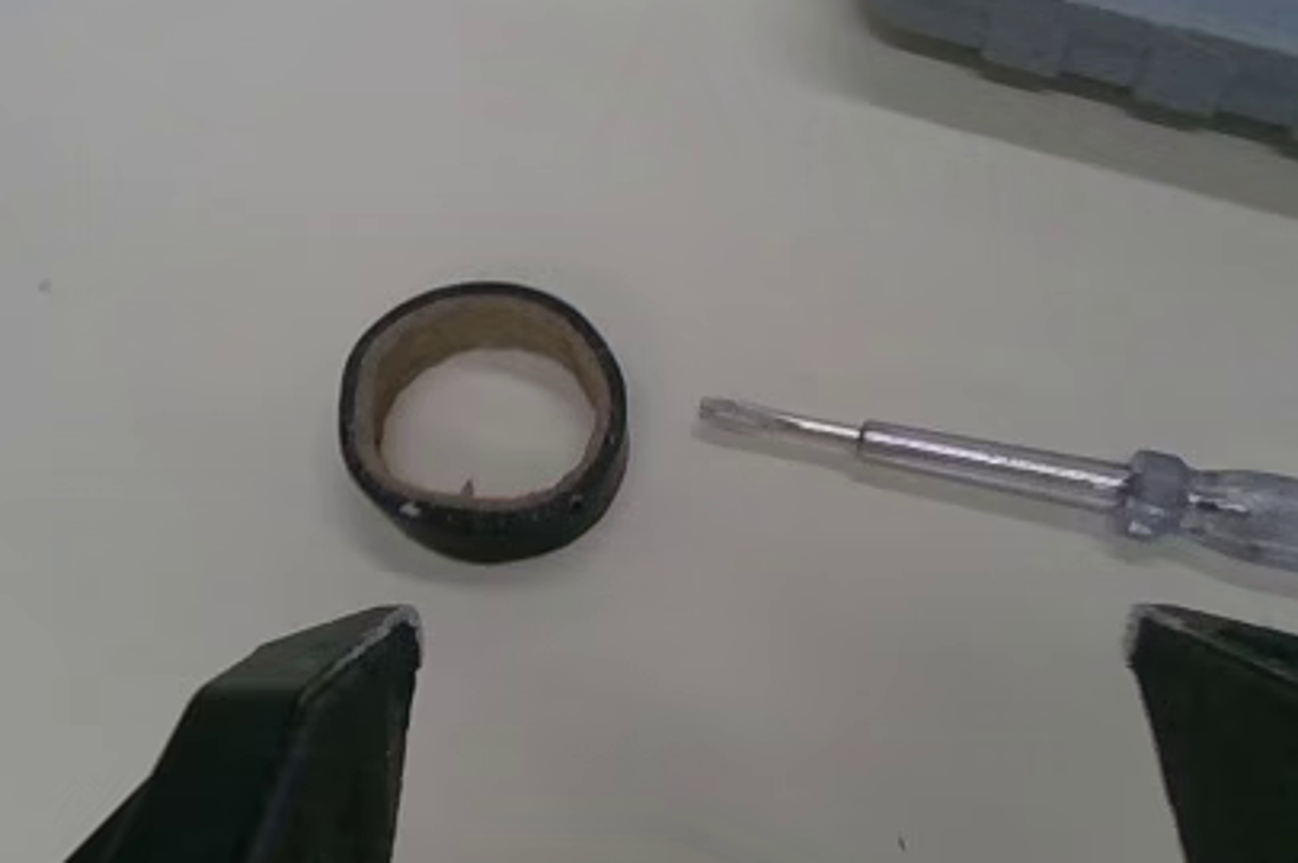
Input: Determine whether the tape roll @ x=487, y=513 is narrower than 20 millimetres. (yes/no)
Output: No
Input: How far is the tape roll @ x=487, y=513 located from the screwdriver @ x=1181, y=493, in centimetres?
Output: 10.0
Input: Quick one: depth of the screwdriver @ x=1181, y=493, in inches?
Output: 7.2
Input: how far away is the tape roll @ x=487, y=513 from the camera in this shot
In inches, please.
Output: 6.9
